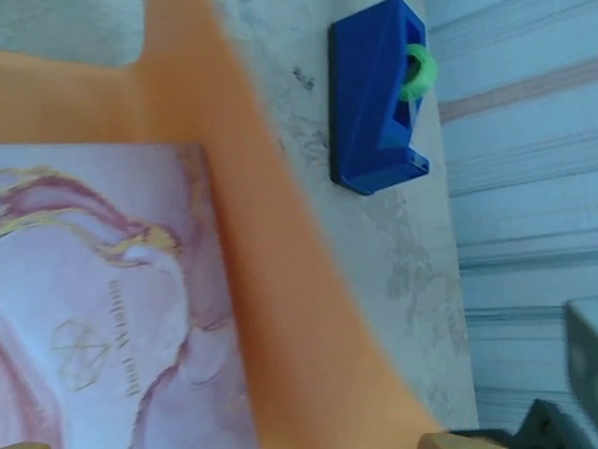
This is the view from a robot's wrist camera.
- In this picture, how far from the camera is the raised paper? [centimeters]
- 22.4 centimeters
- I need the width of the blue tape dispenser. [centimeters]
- 8.1 centimeters
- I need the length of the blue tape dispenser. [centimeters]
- 15.8 centimeters
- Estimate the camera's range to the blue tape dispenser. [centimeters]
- 42.8 centimeters
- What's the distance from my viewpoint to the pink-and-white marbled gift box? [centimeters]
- 16.6 centimeters
